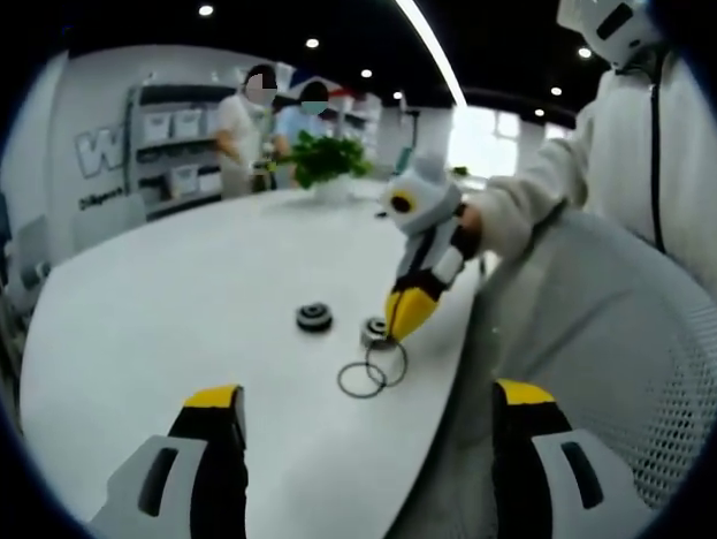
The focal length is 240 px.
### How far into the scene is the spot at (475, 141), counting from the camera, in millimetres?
4037 millimetres

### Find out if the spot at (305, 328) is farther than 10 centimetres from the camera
Yes

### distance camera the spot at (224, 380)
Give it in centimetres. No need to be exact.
19 centimetres

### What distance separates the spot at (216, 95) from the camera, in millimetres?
1708 millimetres

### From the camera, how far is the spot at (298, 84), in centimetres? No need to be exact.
284 centimetres

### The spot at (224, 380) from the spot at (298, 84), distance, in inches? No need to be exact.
157 inches

